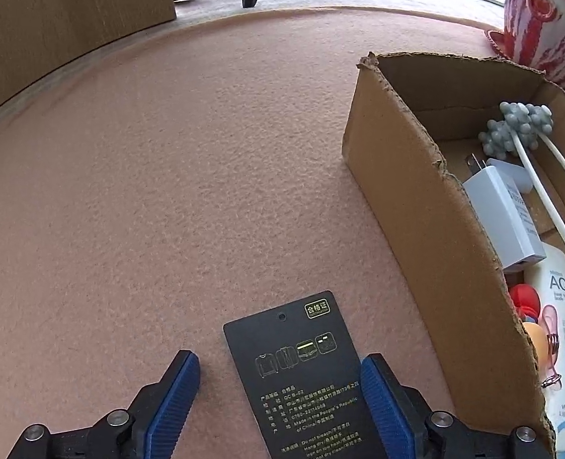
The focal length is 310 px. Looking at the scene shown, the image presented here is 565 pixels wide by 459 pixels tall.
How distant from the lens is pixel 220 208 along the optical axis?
0.150m

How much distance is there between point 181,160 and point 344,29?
0.209 meters

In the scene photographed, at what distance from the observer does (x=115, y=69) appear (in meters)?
0.220

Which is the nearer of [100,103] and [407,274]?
[407,274]

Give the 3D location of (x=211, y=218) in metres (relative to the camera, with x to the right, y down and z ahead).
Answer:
(-0.034, -0.006, 0.148)

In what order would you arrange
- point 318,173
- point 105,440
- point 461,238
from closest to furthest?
point 105,440 → point 461,238 → point 318,173

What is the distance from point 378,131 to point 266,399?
0.381ft

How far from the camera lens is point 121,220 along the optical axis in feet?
0.483

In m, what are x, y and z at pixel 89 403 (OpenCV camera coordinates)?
(-0.089, 0.075, 0.104)

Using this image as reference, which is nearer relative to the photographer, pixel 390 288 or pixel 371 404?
pixel 371 404

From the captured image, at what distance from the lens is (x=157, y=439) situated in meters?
0.064

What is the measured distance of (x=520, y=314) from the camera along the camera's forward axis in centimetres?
9.5

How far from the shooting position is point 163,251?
0.139 meters

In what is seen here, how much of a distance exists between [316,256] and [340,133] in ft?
0.267

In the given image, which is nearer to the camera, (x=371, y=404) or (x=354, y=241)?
(x=371, y=404)

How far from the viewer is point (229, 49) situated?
0.224 meters

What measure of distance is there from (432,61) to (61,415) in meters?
0.246

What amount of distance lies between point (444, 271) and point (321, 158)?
94 mm

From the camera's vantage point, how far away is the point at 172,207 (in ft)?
0.494

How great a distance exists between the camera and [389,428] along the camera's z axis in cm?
7.5

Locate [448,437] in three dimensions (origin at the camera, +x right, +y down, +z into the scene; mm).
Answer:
(44, 52, 58)

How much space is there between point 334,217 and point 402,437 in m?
0.104

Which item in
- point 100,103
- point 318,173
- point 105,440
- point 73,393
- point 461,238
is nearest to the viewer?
point 105,440
